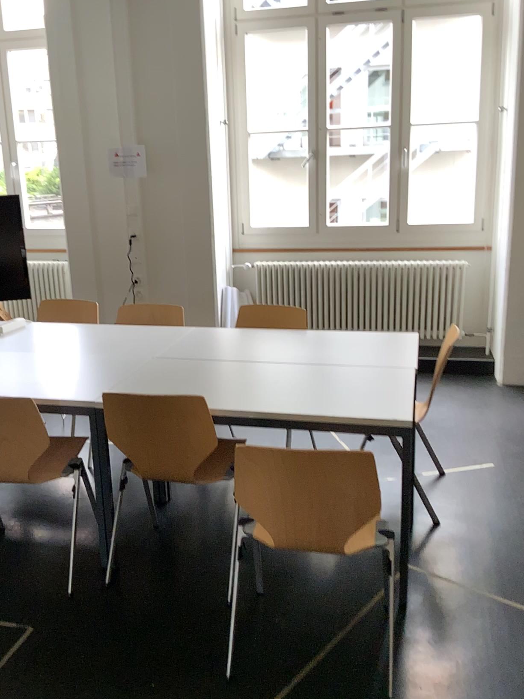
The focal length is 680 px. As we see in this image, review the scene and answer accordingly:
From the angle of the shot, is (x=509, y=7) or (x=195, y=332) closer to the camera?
(x=195, y=332)

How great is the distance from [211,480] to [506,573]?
121 cm

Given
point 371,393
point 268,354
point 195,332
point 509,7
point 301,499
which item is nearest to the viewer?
point 301,499

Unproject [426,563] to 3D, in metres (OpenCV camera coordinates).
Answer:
(0.66, 0.85, 2.78)

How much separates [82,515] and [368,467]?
1.65 meters

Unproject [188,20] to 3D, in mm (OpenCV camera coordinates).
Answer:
(-512, -2294, 4678)

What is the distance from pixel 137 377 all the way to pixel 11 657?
1174 millimetres

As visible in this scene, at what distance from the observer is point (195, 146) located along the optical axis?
4.87 m

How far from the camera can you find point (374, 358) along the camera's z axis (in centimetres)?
302

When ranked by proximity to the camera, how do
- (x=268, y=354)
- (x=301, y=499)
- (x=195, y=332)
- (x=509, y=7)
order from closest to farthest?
(x=301, y=499) → (x=268, y=354) → (x=195, y=332) → (x=509, y=7)

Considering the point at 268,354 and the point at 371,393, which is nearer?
the point at 371,393

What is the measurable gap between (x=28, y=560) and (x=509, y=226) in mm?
3562

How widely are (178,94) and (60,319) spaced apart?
1.90 m

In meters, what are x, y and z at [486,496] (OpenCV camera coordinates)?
(1.07, 0.70, 3.31)

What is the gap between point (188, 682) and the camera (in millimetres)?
2203

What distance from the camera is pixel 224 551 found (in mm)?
2900

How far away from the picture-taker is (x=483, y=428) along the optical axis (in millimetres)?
4137

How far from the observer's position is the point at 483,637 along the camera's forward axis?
2.37 m

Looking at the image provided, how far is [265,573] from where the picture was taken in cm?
269

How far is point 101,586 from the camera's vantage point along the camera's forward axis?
2686 millimetres

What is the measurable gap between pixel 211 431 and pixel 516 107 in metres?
3.20

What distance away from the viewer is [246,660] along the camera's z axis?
7.53ft
